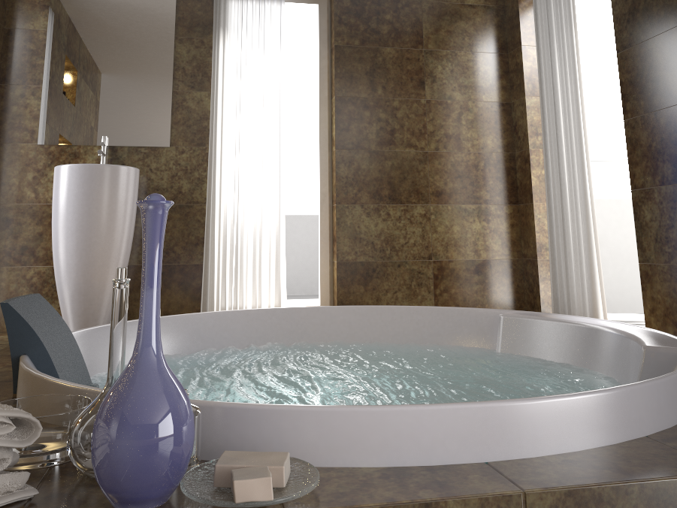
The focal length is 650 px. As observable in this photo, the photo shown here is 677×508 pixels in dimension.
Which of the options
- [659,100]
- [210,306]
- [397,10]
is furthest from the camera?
[397,10]

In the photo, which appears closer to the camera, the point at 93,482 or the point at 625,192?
the point at 93,482

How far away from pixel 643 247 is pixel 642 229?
9 cm

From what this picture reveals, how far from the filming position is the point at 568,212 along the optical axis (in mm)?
3803

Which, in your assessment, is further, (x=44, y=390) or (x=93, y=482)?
(x=44, y=390)

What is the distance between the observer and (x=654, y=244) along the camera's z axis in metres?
3.16

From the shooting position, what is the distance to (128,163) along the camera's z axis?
3940 mm

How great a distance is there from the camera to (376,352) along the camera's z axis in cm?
247

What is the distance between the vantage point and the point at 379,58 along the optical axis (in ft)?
14.0

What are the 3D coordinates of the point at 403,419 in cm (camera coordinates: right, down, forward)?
(10, 25, 110)

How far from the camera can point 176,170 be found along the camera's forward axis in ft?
13.1

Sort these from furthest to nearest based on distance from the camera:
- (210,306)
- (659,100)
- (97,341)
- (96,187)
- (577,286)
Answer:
(210,306) > (577,286) > (96,187) > (659,100) > (97,341)

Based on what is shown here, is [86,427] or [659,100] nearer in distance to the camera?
[86,427]

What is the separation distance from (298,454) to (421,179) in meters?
3.37

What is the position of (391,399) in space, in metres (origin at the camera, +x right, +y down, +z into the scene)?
(0.13, 0.35, 1.72)

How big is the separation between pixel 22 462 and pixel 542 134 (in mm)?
3544

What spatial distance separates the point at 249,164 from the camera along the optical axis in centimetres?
406

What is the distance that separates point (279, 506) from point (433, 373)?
1182mm

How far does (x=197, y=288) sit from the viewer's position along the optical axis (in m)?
4.04

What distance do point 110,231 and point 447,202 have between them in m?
2.12

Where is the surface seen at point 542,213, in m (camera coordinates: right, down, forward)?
(1.32, -0.26, 4.28)

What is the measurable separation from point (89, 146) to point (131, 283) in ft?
2.82

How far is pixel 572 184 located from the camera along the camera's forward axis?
373cm
